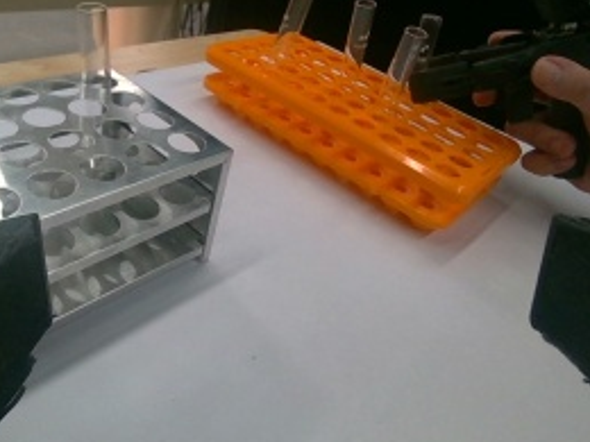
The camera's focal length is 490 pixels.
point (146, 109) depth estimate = 9.7 inches
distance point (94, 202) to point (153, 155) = 1.7 inches
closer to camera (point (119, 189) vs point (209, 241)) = point (119, 189)
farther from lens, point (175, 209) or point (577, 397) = point (577, 397)
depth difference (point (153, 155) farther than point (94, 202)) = 1.3 inches
